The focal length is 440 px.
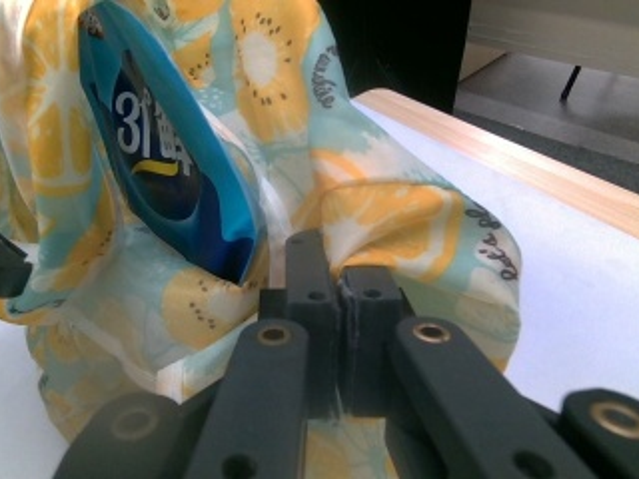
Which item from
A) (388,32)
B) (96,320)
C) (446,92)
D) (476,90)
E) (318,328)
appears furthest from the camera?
(476,90)

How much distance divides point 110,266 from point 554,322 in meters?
0.280

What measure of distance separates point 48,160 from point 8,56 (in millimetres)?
26

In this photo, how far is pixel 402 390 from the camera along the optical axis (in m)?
0.074

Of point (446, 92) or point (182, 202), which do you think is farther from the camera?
point (446, 92)

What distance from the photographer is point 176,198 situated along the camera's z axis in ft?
0.496

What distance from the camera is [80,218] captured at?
0.421 ft

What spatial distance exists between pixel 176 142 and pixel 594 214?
378mm

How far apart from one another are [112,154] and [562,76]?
1.992 metres

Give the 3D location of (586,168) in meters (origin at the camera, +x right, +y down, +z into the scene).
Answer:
(0.804, -0.215, 1.370)

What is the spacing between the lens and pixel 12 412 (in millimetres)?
309

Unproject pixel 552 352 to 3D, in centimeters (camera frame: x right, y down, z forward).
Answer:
(14.8, 7.2, 28.8)

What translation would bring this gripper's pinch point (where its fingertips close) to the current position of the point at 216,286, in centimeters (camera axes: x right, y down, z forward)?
(-3.3, 0.9, 2.4)

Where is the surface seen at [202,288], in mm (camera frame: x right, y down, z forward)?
(-38, 16, 138)

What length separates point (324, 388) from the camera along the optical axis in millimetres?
85

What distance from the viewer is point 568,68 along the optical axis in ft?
5.871

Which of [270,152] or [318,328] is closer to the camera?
[318,328]

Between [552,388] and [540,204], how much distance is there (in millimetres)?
169

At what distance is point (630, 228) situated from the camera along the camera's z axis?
37.3cm

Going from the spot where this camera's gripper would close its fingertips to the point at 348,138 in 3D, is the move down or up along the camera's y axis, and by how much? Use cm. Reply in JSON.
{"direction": "up", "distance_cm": 3.5}

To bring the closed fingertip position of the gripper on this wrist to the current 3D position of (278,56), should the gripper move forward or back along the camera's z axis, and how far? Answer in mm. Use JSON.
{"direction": "forward", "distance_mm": 25}

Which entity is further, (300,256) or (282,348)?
(300,256)

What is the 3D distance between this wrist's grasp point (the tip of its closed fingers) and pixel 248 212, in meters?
0.027

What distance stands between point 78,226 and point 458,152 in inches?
15.61

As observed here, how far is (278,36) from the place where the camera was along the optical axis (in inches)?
5.45

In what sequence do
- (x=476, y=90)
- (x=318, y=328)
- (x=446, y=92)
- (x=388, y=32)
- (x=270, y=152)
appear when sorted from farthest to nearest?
(x=476, y=90) → (x=446, y=92) → (x=388, y=32) → (x=270, y=152) → (x=318, y=328)

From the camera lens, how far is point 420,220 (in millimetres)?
103
